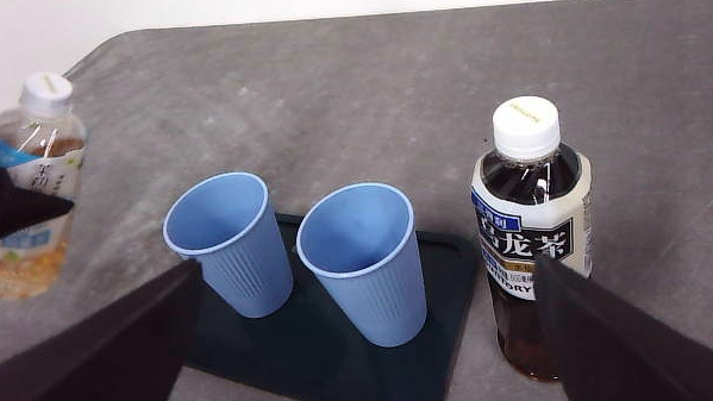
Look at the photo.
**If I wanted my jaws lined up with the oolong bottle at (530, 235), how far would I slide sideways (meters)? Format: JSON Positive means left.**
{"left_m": -0.080}

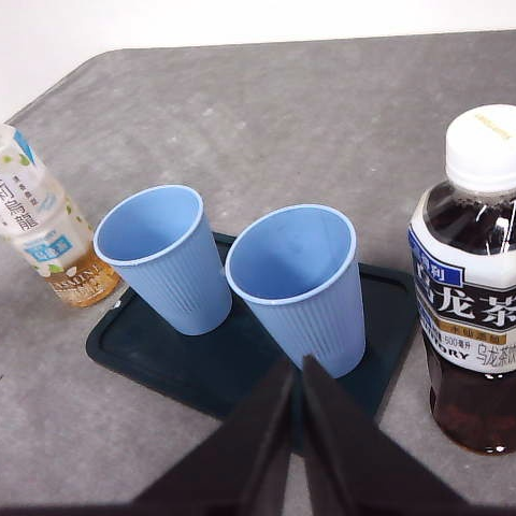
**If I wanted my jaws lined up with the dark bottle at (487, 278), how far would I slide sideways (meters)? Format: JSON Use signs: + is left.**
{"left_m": -0.073}

